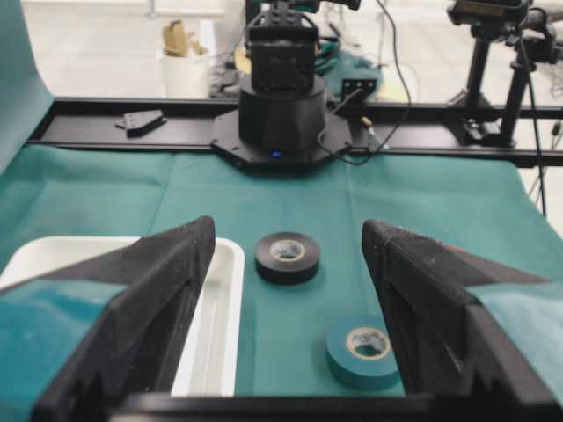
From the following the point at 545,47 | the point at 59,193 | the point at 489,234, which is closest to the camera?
the point at 489,234

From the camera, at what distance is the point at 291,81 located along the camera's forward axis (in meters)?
0.756

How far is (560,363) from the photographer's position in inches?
3.40

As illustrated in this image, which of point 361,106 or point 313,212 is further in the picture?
point 361,106

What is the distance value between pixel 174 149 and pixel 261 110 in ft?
0.489

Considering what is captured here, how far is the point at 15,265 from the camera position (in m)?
0.526

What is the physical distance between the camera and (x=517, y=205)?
0.714 m

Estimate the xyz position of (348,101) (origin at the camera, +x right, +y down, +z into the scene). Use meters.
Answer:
(0.129, -0.178, 0.941)

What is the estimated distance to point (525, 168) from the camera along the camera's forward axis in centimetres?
81.5

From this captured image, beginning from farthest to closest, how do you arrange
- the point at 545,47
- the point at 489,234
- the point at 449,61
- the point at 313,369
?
the point at 449,61, the point at 545,47, the point at 489,234, the point at 313,369

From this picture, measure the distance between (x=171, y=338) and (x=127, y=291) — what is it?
3.4cm

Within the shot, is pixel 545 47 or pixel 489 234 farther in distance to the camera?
pixel 545 47

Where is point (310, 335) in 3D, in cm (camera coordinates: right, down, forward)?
(3.5, 11.7, 51.3)

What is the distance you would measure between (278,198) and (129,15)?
4.065 meters

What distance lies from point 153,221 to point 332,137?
0.987 ft

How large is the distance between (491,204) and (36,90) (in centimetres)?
69.2

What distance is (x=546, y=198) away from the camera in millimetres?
731

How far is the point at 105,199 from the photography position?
0.707 meters

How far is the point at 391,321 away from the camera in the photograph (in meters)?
0.138

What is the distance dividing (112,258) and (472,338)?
7.5 cm

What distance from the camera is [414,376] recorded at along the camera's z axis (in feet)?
0.408

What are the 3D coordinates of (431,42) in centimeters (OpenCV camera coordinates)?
(98.2, -101.6, 344.1)

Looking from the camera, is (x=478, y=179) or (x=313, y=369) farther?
(x=478, y=179)
